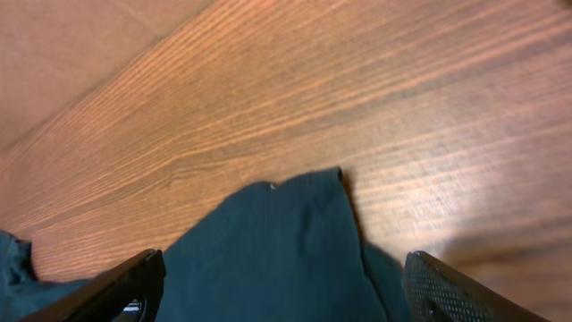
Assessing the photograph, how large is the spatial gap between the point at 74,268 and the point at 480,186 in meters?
0.393

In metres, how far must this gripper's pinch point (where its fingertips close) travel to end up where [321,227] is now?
0.086

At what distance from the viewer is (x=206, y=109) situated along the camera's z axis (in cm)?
26.3

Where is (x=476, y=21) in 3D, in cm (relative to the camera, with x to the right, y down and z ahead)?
(10.9, -7.8, 16.2)

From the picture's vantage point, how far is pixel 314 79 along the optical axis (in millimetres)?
210

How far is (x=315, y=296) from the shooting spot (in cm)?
17.2

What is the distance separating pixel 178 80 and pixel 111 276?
10.02 inches

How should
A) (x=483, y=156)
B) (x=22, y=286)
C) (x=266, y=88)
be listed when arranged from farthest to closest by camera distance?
(x=22, y=286) → (x=266, y=88) → (x=483, y=156)

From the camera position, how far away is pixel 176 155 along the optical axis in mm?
271

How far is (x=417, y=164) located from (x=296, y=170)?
78 mm

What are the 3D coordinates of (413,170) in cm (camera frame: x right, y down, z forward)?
(7.3, 0.6, 16.3)

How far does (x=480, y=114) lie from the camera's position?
0.152 m

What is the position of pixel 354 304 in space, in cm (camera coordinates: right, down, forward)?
(3.9, 8.0, 16.0)

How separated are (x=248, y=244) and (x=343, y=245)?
0.068 metres

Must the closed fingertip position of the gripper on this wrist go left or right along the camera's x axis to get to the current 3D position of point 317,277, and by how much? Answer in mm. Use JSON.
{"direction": "right", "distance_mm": 21}

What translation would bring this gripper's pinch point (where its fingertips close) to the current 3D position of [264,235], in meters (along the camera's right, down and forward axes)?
(-0.012, 0.017, 0.102)

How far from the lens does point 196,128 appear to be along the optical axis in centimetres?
26.5

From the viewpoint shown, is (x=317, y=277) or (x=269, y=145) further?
(x=269, y=145)

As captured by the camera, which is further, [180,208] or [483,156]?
[180,208]

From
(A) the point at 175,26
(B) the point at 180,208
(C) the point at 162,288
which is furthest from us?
(A) the point at 175,26

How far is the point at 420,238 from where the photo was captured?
6.10 inches

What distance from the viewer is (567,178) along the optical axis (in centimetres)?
13.0

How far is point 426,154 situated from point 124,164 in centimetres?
29.3

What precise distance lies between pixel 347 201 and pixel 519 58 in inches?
4.60

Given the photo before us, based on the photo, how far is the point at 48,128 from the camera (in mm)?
435

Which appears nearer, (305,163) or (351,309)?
(351,309)

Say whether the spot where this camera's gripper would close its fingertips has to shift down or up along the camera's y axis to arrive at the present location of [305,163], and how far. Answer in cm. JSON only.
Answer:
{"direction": "up", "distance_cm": 3.2}
